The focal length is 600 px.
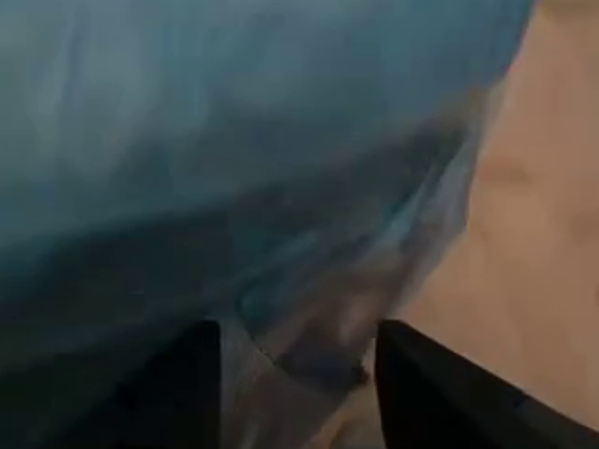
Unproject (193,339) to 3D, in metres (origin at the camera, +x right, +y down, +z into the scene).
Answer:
(-0.017, 0.018, 0.094)

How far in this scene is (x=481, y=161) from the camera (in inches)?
16.18

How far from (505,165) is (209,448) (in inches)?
14.23

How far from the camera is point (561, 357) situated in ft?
1.051

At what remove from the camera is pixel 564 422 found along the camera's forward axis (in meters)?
0.071

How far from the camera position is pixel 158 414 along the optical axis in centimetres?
6.9

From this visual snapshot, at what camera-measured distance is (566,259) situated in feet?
1.185

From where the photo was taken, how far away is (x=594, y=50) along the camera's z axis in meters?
0.494

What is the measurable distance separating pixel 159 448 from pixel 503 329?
0.295m

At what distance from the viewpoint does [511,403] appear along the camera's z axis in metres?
0.075

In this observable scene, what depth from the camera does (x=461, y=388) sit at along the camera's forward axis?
0.079 m

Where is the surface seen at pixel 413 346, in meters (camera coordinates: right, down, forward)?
(0.017, 0.019, 0.093)

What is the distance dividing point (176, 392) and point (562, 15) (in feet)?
1.780

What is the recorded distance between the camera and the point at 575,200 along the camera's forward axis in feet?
1.285

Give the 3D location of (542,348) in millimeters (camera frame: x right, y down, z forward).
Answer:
(126, 65, 324)
